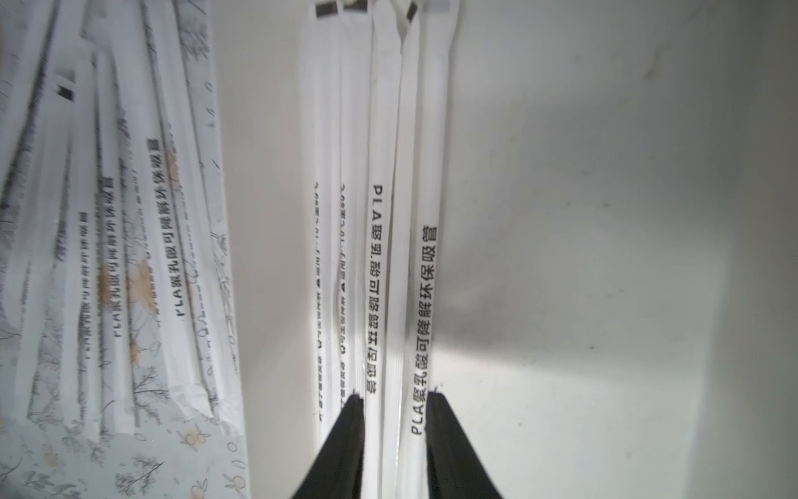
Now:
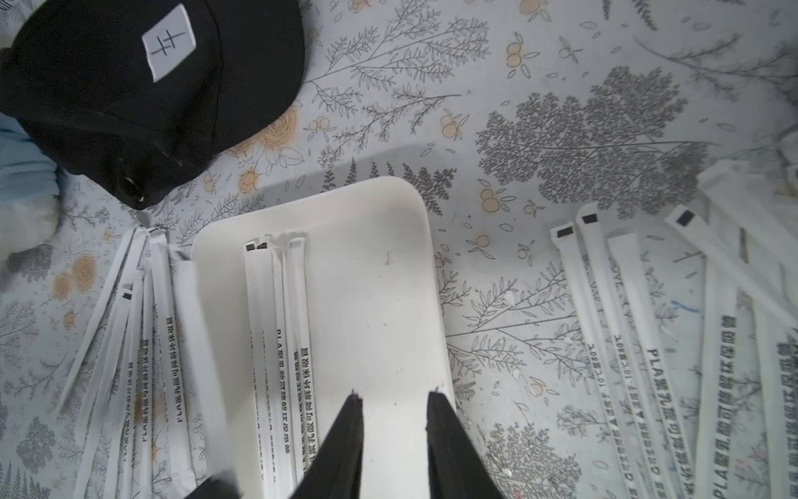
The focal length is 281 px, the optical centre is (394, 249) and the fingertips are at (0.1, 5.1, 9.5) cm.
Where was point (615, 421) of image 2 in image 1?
out of view
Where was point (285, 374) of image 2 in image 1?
[382, 269]
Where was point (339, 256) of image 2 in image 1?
[536, 44]
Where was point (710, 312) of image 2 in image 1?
out of view
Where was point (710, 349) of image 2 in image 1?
out of view
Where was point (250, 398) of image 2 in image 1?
[307, 298]
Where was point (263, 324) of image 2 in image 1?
[344, 171]
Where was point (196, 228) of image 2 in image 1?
out of view
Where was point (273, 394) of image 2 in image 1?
[354, 297]
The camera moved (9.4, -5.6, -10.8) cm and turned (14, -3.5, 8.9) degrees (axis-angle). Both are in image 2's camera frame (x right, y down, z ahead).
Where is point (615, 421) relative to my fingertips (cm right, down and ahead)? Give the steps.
In image 1: out of view, so can't triangulate
Depth by eye: about 16.8 cm
Right of the camera: about 13.3 cm
Down from the camera: about 9.6 cm
From the fingertips = (right, down, depth) - fingertips = (13.3, 9.6, 16.8) - (0.1, 5.1, 9.5) = (13.2, 4.5, 7.3) cm
Between the fingers? no
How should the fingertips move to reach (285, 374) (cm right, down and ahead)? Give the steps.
In image 1: (382, 269)
Lens distortion: small
Without the rotation = (382, 269) rotated by (-14, 3.5, -8.9) degrees = (408, 341)
Shift in x = 408 - 285 = 123 px
Pixels from centre = 408 - 394 = 14 px
Depth = (focal length * move right - pixels from centre * move ahead) / shift = (281 * 9.4 - 14 * (-10.8)) / 123 = (2641.4 - (-151.2)) / 123 = 2792.6 / 123 = 22.7 cm
Right of the camera: about -8.9 cm
Down from the camera: about 9.5 cm
From the fingertips = (right, down, depth) - fingertips = (-8.9, 9.5, 22.7) - (0.1, 5.1, 9.5) = (-9.0, 4.4, 13.2) cm
Between the fingers? no
